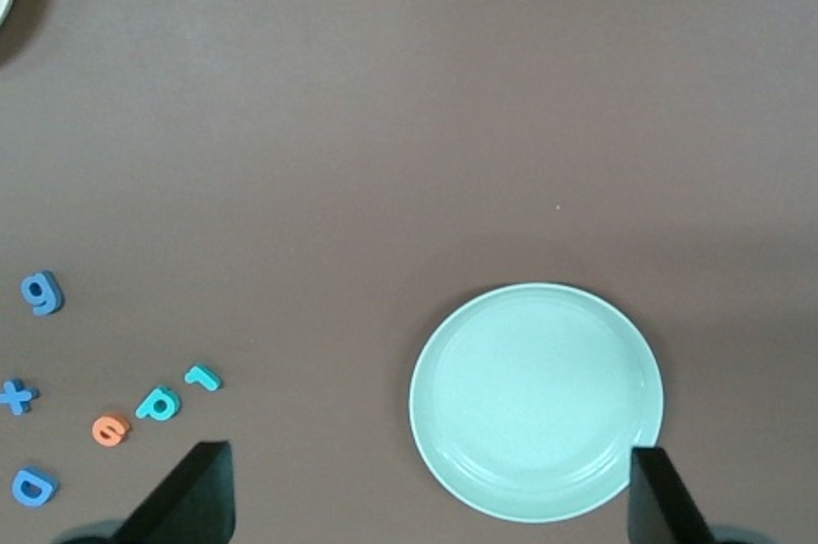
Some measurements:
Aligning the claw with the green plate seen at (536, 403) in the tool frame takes 5.8 cm to the right and 13.7 cm down.
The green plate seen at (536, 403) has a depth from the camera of 54.8 cm.
